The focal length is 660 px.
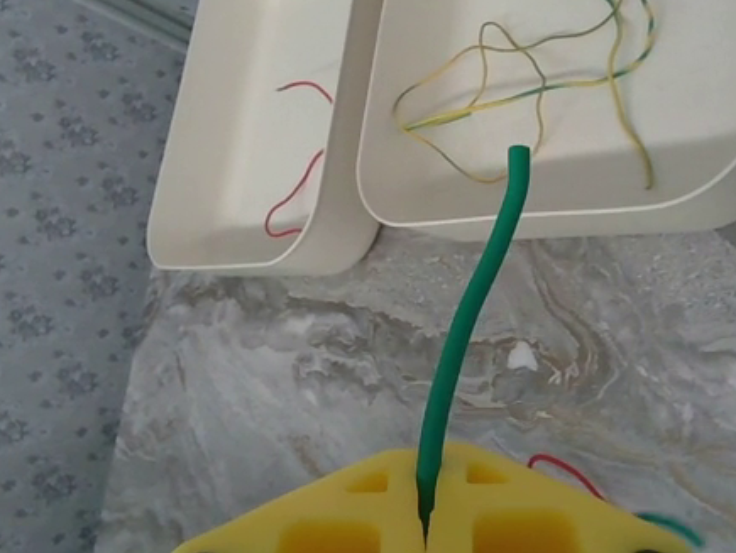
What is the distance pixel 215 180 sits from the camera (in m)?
0.69

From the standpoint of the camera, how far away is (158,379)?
72.9 centimetres

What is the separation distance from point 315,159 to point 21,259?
390mm

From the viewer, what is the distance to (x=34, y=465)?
77.2cm

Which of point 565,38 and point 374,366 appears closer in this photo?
point 565,38

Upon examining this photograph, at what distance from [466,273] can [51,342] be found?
549 millimetres

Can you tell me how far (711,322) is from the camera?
330mm

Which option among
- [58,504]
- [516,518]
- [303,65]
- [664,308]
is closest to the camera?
[516,518]

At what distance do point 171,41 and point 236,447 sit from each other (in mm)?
573

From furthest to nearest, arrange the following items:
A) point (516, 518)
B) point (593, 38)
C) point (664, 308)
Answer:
1. point (593, 38)
2. point (664, 308)
3. point (516, 518)

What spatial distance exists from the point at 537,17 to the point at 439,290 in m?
0.20

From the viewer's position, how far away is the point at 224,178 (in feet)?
2.27

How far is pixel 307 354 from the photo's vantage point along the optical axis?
1.831 ft

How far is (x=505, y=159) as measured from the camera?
442mm

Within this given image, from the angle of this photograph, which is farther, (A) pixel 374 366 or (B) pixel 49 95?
(B) pixel 49 95

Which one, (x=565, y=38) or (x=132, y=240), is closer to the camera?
(x=565, y=38)

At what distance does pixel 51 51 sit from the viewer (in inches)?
31.29

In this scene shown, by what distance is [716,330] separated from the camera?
327mm

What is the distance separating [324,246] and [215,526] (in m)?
0.28

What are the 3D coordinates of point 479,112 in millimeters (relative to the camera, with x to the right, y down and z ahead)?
(81, -119, 468)

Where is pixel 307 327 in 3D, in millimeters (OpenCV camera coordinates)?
(-50, 42, 565)

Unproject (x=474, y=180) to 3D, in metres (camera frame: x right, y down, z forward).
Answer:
(0.075, -0.068, 0.455)

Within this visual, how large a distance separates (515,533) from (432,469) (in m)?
0.01
